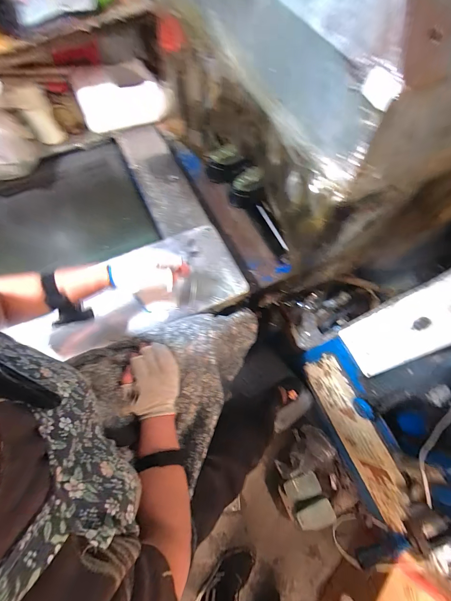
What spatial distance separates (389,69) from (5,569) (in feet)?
1.622

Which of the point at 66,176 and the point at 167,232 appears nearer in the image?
the point at 167,232

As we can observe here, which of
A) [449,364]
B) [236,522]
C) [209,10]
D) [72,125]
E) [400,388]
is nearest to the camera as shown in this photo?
[209,10]

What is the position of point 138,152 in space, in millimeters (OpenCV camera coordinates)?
(-279, -478, 845)

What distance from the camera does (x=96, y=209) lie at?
0.879 m

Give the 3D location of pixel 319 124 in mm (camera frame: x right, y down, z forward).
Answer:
(139, -260, 387)

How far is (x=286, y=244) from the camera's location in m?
0.805

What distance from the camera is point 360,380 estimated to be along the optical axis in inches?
28.67

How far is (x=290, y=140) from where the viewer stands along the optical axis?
1.473 feet

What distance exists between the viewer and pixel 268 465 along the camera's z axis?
1.167 metres

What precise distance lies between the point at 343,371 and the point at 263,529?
85.1 cm

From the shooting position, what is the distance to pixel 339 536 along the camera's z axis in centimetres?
107.2

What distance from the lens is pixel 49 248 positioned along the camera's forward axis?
896 millimetres

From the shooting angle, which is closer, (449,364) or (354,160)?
(354,160)

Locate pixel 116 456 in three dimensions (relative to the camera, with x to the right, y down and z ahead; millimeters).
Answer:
(-127, 182, 305)

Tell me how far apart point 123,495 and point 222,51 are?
2.529 feet

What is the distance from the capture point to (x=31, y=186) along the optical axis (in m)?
0.832

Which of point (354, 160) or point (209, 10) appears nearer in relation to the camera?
point (354, 160)

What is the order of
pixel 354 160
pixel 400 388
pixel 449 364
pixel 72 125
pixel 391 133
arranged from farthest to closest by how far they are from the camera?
pixel 72 125, pixel 400 388, pixel 449 364, pixel 354 160, pixel 391 133

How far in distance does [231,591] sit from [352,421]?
802 mm

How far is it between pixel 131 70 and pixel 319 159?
0.771m

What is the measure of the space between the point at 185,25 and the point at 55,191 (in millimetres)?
594

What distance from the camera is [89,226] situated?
90.0 cm
